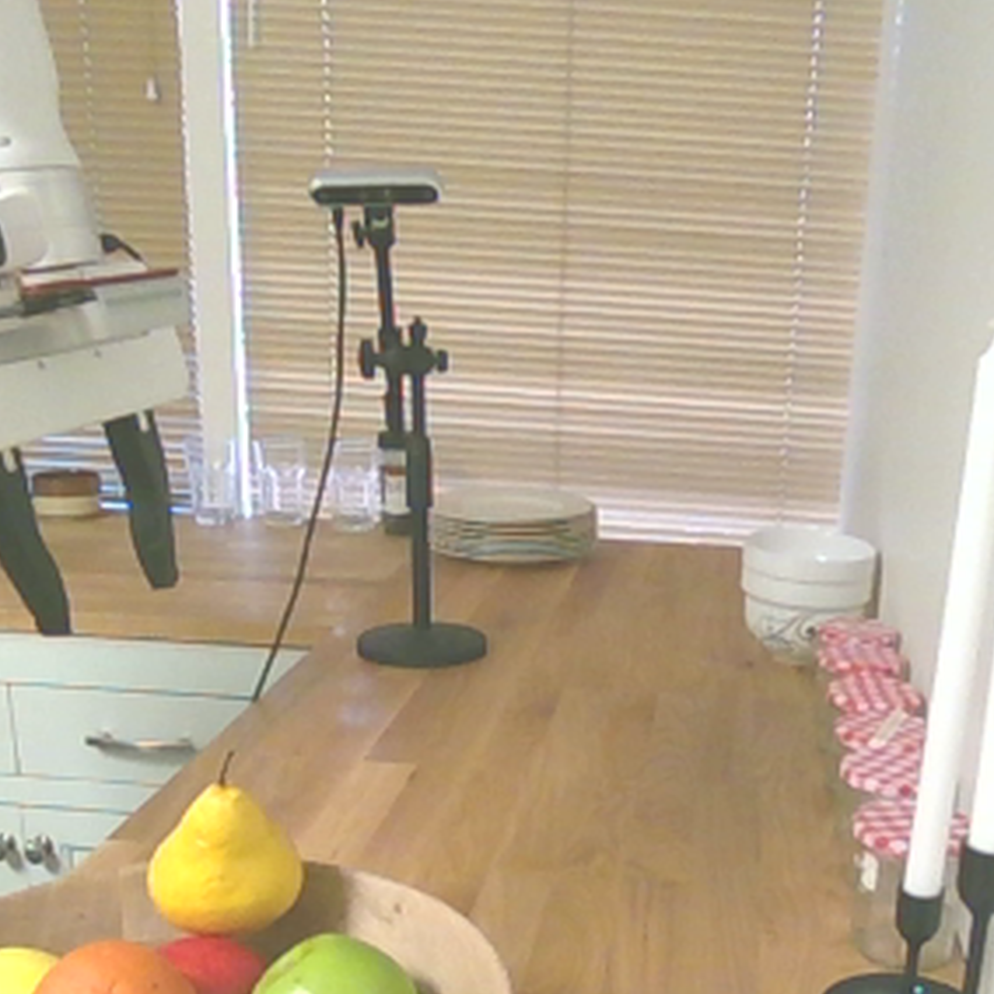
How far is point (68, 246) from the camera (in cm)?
66.9
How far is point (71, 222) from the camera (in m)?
0.670
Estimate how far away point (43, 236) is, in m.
0.657
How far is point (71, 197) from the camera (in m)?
0.670
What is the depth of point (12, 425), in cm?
66.5
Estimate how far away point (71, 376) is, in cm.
70.3
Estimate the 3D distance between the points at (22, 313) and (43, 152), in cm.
7.6
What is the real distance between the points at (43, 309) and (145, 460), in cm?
10.2
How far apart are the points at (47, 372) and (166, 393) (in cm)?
9.1
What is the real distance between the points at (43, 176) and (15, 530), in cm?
17.0
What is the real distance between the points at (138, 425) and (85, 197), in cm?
12.4
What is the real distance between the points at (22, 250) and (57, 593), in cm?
16.6
